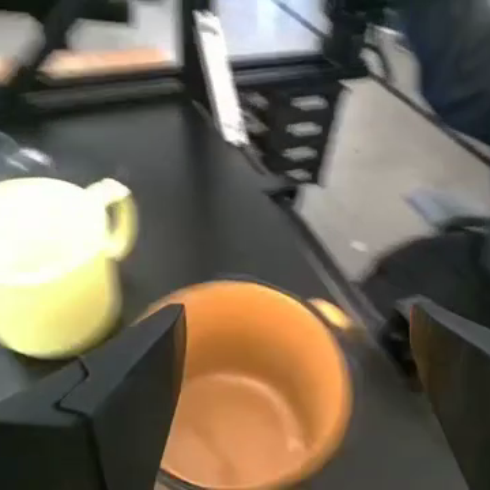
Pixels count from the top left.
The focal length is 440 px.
Input: If the aim is to nudge the orange-brown handled ceramic mug at (232, 400) so it ends up further from the yellow mug at (26, 240), should the gripper contact the orange-brown handled ceramic mug at (232, 400) on its right or left side from the camera's perspective?
Output: left
Input: Suppose the image is mirrored top-to-bottom; is the yellow mug at (26, 240) then positioned lower in it than the orange-brown handled ceramic mug at (232, 400)?
Output: yes
Input: Turned a quarter turn counterclockwise, would the yellow mug at (26, 240) sit above the orange-brown handled ceramic mug at (232, 400) in the picture?
Output: no
